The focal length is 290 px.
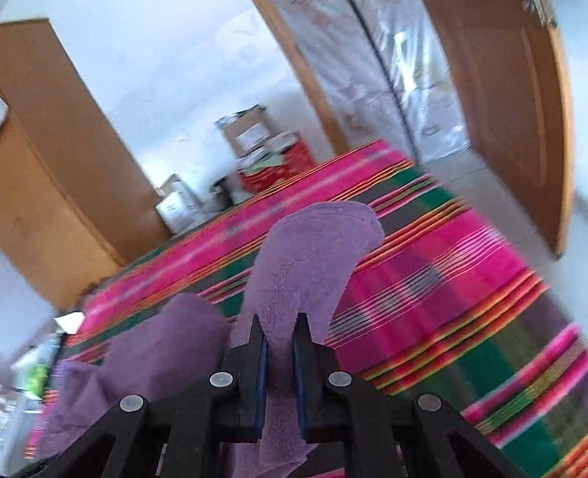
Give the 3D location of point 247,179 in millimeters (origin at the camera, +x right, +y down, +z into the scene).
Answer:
(-190, -248, 1188)

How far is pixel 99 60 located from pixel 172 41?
1.375 ft

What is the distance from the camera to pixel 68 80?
95.7 centimetres

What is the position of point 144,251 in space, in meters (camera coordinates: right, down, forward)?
(-0.694, 0.055, 1.225)

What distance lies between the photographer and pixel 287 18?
3.889ft

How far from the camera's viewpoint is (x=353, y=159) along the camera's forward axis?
1.645ft

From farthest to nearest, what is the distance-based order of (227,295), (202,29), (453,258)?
(202,29) > (227,295) > (453,258)

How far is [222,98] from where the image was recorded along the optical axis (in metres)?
1.208

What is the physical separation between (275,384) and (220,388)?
0.109 feet

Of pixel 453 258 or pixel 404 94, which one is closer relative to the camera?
pixel 453 258

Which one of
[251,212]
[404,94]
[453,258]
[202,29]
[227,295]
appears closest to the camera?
[453,258]

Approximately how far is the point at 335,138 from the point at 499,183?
2.916 ft

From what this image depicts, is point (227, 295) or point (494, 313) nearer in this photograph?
point (494, 313)

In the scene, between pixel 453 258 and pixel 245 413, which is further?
pixel 453 258

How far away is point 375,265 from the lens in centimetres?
28.8

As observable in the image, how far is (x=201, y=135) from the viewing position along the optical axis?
1312 mm

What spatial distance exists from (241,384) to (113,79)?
1.594 meters

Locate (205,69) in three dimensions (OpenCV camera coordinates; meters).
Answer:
(-0.392, -0.779, 1.122)

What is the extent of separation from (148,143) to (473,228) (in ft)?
4.905

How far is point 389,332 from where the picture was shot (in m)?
0.223

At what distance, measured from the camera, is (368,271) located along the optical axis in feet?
0.938

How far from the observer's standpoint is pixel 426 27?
117.3cm

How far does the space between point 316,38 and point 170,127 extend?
0.886 m
